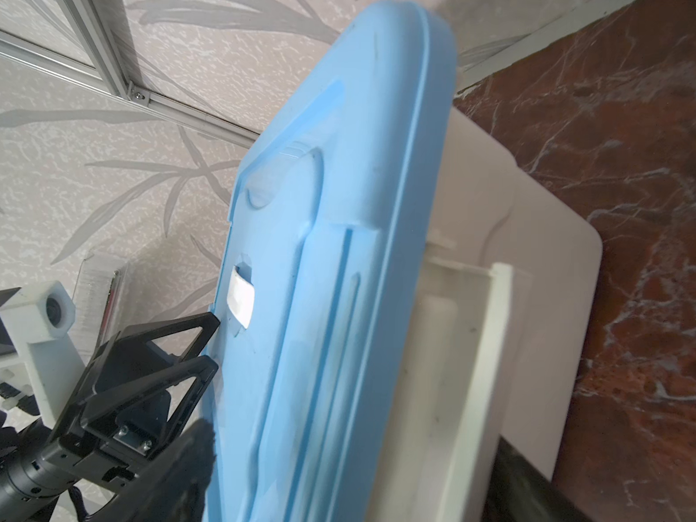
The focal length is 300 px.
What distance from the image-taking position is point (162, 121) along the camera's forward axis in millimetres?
611

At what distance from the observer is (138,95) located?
0.563m

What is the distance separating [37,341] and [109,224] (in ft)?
1.665

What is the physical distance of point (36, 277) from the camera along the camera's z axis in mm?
541

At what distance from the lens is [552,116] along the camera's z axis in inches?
9.00

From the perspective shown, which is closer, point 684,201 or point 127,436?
point 684,201

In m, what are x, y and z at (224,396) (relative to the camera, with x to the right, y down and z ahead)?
(-0.081, 0.082, 0.191)

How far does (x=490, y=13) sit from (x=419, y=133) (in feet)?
0.932

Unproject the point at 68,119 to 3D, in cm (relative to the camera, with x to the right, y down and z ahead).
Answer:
(-52.7, -24.9, 54.1)

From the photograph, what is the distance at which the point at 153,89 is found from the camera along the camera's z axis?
568 mm

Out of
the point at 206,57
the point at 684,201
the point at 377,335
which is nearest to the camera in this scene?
the point at 377,335

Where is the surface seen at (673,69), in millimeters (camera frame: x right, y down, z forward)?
(180, -99, 175)

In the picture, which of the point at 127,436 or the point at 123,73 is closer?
the point at 127,436

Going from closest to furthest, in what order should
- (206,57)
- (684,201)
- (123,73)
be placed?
(684,201), (206,57), (123,73)

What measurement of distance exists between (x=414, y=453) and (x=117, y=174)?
726 millimetres

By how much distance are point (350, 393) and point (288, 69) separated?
18.05 inches

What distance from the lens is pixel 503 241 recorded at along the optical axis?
0.129 meters

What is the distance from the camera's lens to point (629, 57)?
194 mm

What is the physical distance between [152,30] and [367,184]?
50.4 cm

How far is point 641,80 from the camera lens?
187 millimetres

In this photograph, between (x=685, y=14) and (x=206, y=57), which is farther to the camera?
(x=206, y=57)

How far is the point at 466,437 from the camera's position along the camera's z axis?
0.254ft

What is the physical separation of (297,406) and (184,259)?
26.12 inches
